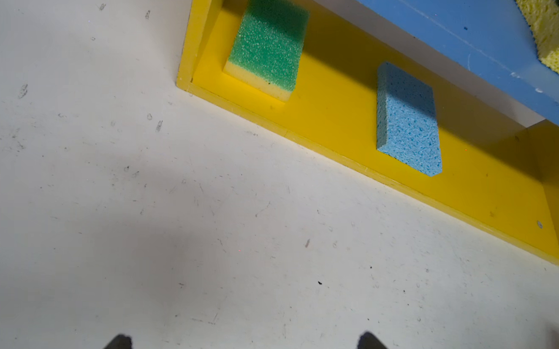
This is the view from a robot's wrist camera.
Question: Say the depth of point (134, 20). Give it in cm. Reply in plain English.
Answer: Point (134, 20) lies at roughly 25.9 centimeters from the camera.

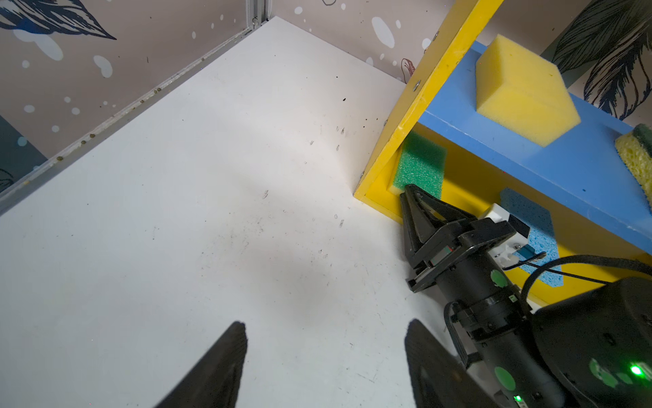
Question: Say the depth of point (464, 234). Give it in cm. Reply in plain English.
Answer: Point (464, 234) lies at roughly 19.3 centimeters from the camera.

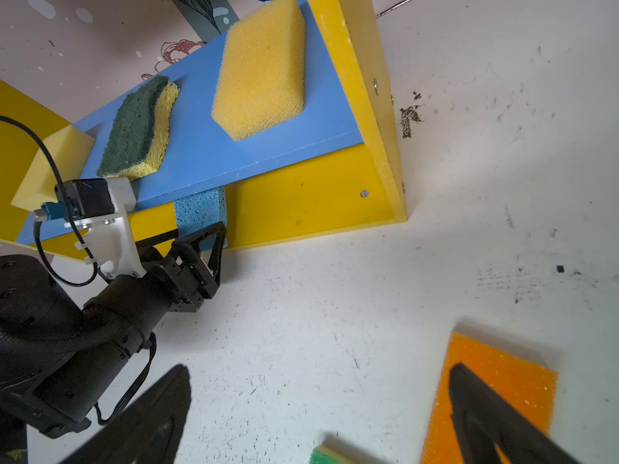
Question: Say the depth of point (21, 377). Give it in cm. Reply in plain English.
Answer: Point (21, 377) lies at roughly 17.6 centimeters from the camera.

